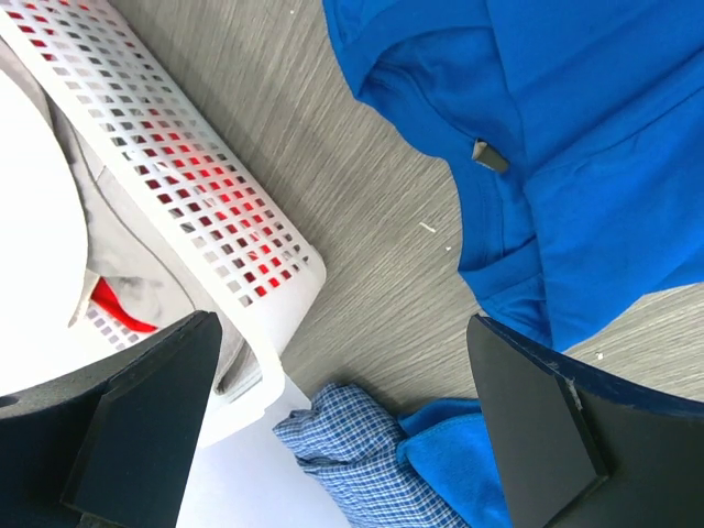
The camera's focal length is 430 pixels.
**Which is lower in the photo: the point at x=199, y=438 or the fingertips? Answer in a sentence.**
The point at x=199, y=438 is lower in the photo.

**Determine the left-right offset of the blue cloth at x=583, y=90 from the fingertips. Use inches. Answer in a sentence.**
To be in line with the blue cloth at x=583, y=90, the fingertips should slide 3.9 inches right.

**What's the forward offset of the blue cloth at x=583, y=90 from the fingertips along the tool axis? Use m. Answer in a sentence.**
The remaining forward travel before the fingers are even with the blue cloth at x=583, y=90 is 0.086 metres.

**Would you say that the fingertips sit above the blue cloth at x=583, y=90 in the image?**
No.

